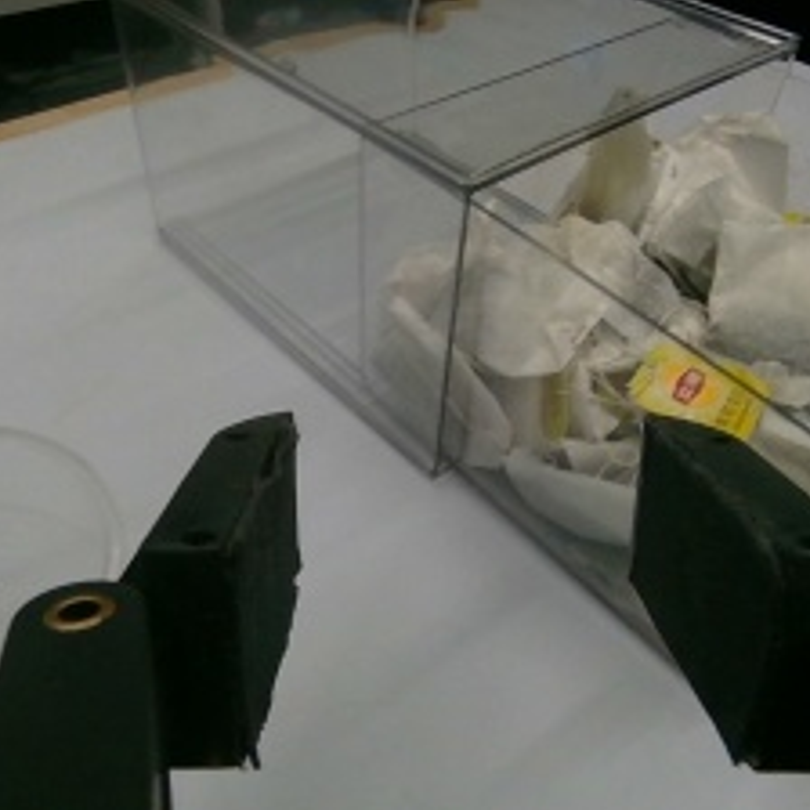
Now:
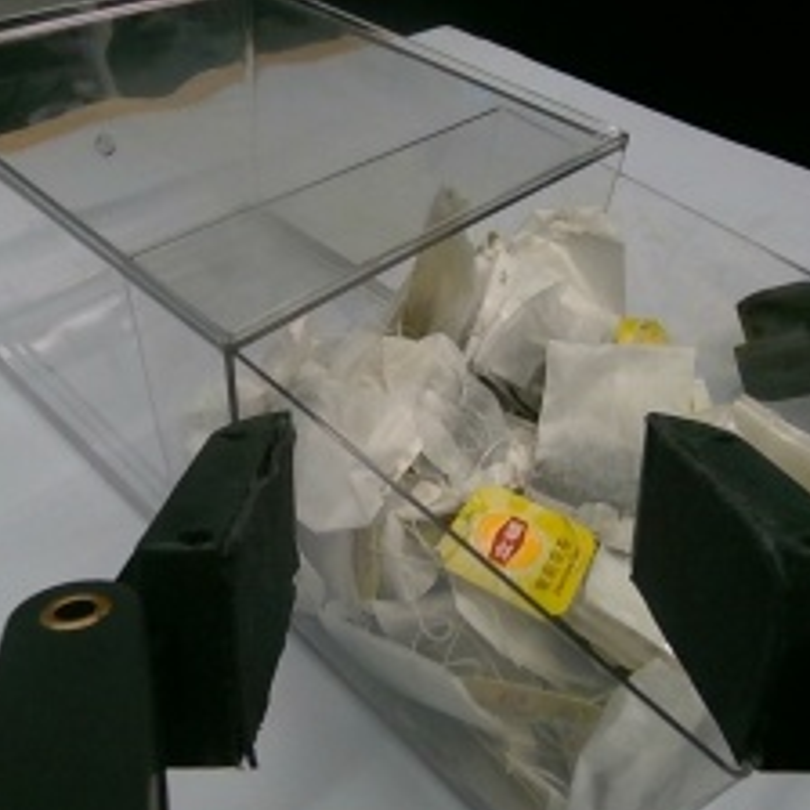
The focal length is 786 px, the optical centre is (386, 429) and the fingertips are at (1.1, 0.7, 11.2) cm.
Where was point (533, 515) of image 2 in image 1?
[709, 369]
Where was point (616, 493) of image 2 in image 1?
[788, 352]
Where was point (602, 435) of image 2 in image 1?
[772, 304]
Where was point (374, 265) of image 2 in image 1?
[580, 133]
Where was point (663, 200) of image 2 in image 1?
out of view
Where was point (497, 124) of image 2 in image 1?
[669, 32]
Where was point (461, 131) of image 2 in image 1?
[634, 38]
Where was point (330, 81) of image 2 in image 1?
[497, 7]
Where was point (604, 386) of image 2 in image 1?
[776, 262]
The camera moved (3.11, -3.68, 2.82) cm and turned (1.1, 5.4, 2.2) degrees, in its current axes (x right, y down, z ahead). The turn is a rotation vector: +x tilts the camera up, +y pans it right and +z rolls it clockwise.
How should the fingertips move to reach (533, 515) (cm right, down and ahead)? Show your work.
Same point in image 1: (709, 369)
Lens distortion: small
With the camera's turn undone = (709, 369) rotated by (-1.1, -5.4, -2.2) degrees = (623, 375)
Parallax in y = 375 - 515 = -140 px
Pixels from centre = 375 - 429 = -54 px
Depth = (focal length * move down - pixels from centre * move ahead) / parallax = (786 * (-3.68) - (-54) * 2.82) / (-140) = (-2892.48 - (-152.28)) / (-140) = -2740.2 / (-140) = 19.6 cm
Right of the camera = (x - centre x) * depth / focal length = (533 - 386) * 19.6 / 786 = 3.7 cm
Down from the camera = (y - centre y) * depth / focal length = (515 - 429) * 19.6 / 786 = 2.1 cm
From the fingertips = (right, down, depth) - fingertips = (3.7, 2.1, 19.6) - (1.1, 0.7, 11.2) = (2.6, 1.4, 8.4) cm
Would the fingertips close on that exact spot? no
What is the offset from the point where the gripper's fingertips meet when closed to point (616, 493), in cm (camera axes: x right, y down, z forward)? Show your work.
Same point in image 1: (788, 352)
Lens distortion: small
With the camera's turn undone = (788, 352) rotated by (-1.1, -5.4, -2.2) degrees = (695, 357)
Parallax in y = 357 - 493 = -136 px
Pixels from centre = 357 - 429 = -72 px
Depth = (focal length * move down - pixels from centre * move ahead) / parallax = (786 * (-3.68) - (-72) * 2.82) / (-136) = (-2892.48 - (-203.04)) / (-136) = -2689.44 / (-136) = 19.8 cm
Right of the camera = (x - centre x) * depth / focal length = (616 - 386) * 19.8 / 786 = 5.8 cm
Down from the camera = (y - centre y) * depth / focal length = (493 - 429) * 19.8 / 786 = 1.6 cm
From the fingertips = (right, down, depth) - fingertips = (5.8, 1.6, 19.8) - (1.1, 0.7, 11.2) = (4.7, 0.9, 8.6) cm
Would the fingertips close on that exact spot? no
